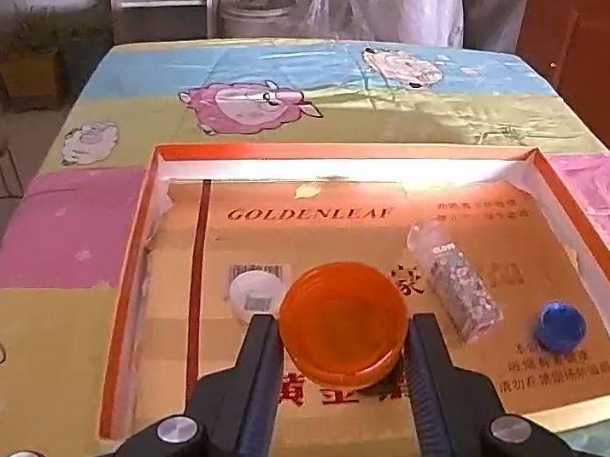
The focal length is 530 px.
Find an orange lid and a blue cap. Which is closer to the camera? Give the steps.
Orange lid: pixel (343, 323), depth ≈ 12.0 cm
Blue cap: pixel (561, 323), depth ≈ 28.8 cm
Depths: 12.0 < 28.8
Answer: orange lid
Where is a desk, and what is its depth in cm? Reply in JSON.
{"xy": [51, 244], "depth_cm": 31.0}
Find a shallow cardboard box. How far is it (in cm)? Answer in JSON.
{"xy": [522, 254], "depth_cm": 34.6}
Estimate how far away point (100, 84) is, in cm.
50.8
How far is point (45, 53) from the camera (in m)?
1.534
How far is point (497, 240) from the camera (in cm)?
35.5
